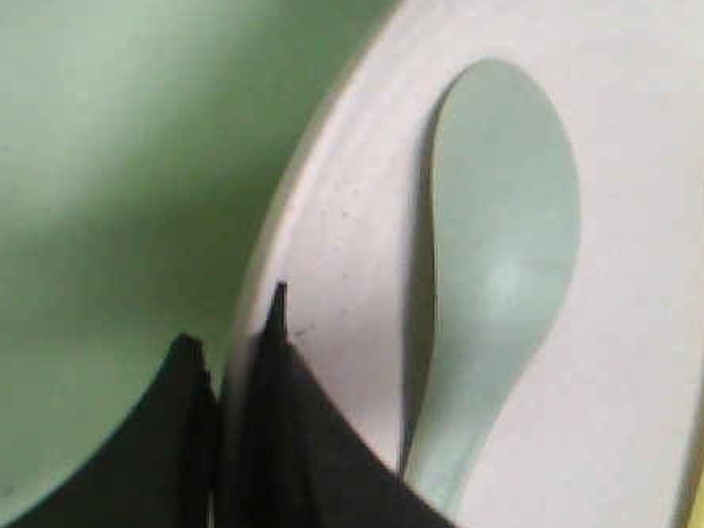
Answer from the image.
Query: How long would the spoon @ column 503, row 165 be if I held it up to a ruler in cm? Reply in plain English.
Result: Around 8.2 cm, longest side.
